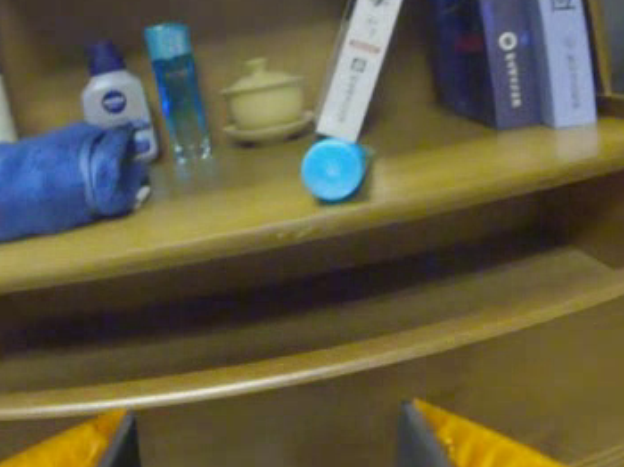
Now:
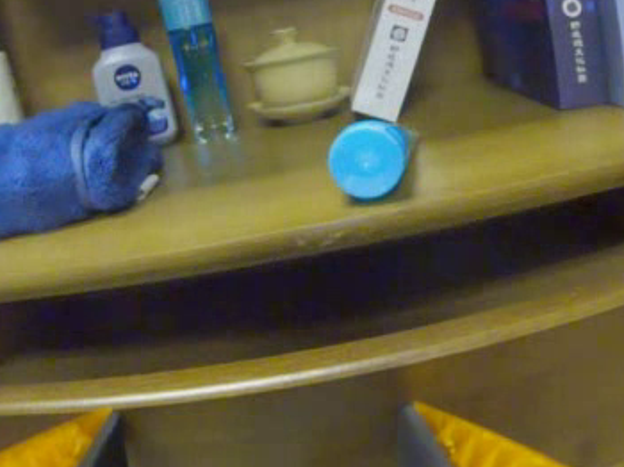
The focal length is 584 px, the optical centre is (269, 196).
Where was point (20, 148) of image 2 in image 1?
[34, 161]
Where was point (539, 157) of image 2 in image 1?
[474, 168]
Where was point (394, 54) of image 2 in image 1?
[354, 83]
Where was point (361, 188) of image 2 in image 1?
[327, 191]
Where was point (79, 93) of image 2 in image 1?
[68, 116]
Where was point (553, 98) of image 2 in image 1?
[491, 120]
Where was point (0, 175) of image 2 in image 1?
[18, 183]
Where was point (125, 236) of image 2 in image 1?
[126, 236]
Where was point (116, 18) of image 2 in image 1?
[104, 47]
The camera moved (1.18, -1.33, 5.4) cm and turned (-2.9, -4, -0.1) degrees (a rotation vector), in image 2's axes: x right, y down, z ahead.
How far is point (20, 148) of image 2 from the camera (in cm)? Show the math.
Match in image 1: (34, 161)
Lens distortion: too large to triangulate
Depth ~ 28.6 cm
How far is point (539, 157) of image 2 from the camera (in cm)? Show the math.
Match in image 1: (474, 168)
Lens distortion: too large to triangulate
Depth ~ 24.9 cm
